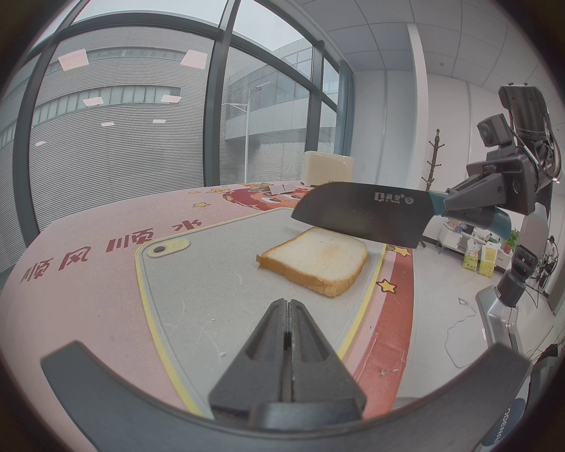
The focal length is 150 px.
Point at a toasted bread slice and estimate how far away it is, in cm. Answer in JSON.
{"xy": [318, 265], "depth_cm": 11.9}
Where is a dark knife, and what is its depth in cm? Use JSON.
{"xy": [365, 212], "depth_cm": 15.6}
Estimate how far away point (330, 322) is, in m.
0.082
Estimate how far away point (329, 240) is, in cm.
15.8
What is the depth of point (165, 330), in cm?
6.3
